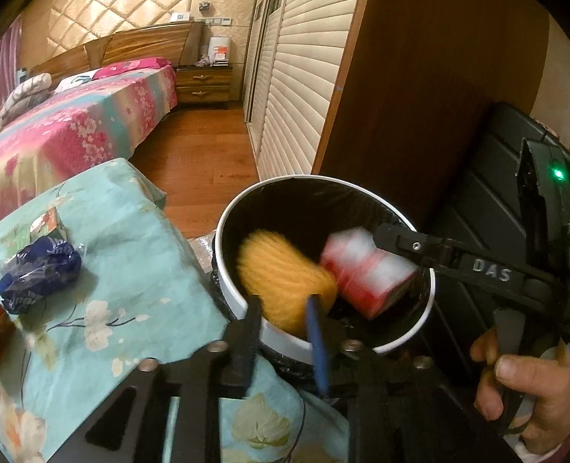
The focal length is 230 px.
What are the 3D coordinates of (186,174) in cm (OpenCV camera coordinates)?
(-48.9, -28.4, 109.0)

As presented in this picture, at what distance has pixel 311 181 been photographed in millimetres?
227

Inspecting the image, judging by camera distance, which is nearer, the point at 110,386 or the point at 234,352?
the point at 234,352

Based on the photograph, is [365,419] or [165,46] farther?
[165,46]

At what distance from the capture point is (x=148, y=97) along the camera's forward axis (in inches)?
37.34

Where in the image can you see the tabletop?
(129, 248)

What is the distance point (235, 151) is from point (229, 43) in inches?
44.50

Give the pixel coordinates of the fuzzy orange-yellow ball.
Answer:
(284, 277)

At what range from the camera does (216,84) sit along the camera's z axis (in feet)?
5.278

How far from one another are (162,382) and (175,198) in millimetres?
1017

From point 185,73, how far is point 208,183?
118.4 centimetres

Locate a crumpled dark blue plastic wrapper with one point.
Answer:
(38, 272)

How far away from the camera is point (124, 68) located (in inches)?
42.59

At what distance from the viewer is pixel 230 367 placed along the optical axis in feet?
0.224

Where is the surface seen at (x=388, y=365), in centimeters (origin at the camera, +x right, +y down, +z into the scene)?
(3.5, 4.5, 6.6)

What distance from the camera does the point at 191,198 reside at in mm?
979

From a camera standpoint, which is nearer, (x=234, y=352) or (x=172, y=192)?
(x=234, y=352)

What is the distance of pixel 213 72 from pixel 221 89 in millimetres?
169

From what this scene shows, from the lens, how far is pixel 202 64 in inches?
58.57

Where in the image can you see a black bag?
[280, 208]

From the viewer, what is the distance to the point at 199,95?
1.634 m
